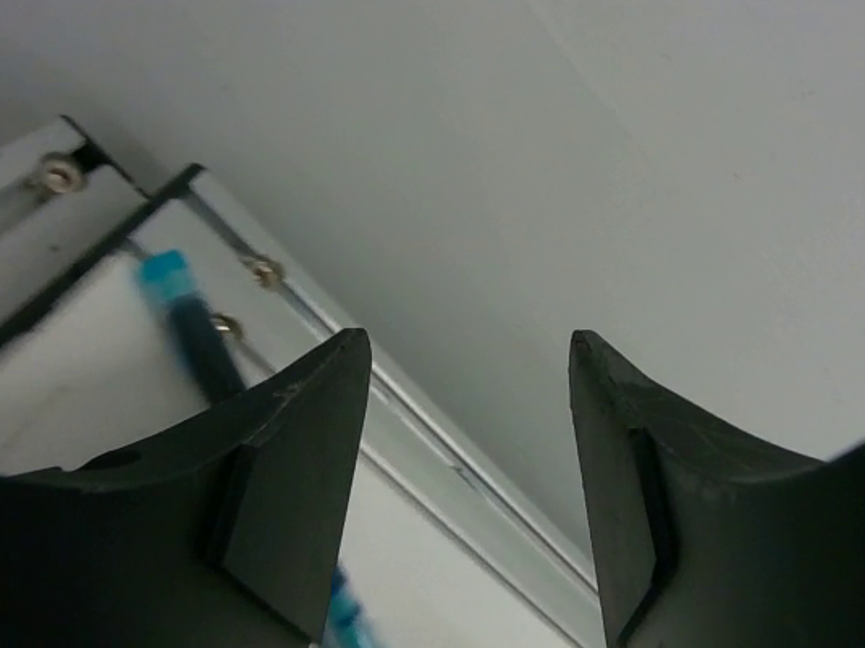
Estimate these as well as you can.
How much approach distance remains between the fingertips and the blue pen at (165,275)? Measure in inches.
Approx. 0.3 inches

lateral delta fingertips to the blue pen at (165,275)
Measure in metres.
Left: 0.068 metres

